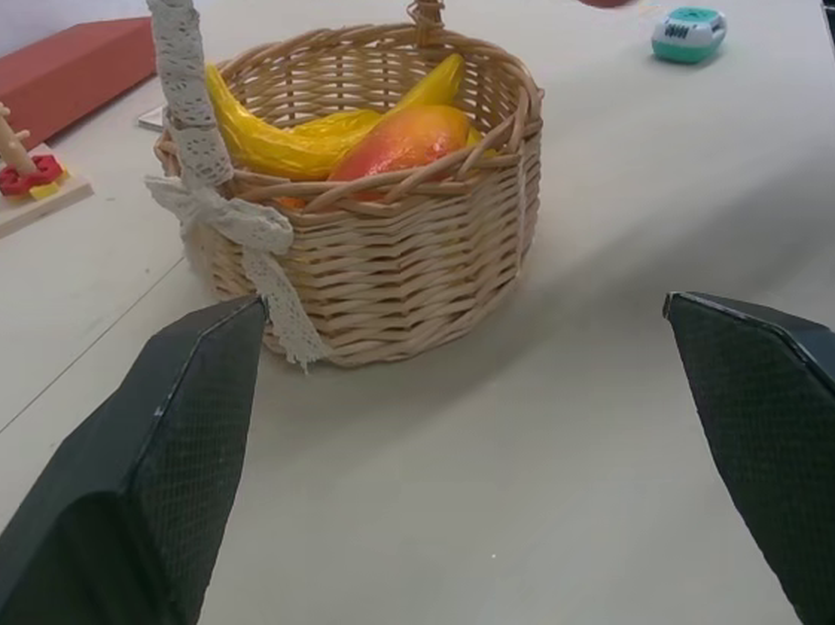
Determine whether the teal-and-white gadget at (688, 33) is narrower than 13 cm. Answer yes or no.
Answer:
Yes
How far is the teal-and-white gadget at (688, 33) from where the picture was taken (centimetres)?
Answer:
Relative to the camera, the teal-and-white gadget at (688, 33) sits at a depth of 48.8 cm.
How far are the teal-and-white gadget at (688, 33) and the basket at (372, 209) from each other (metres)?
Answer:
The segment joining the teal-and-white gadget at (688, 33) and the basket at (372, 209) has a length of 0.410 m.
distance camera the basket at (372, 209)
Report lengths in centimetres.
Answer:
Relative to the camera, the basket at (372, 209) sits at a depth of 21.7 cm.
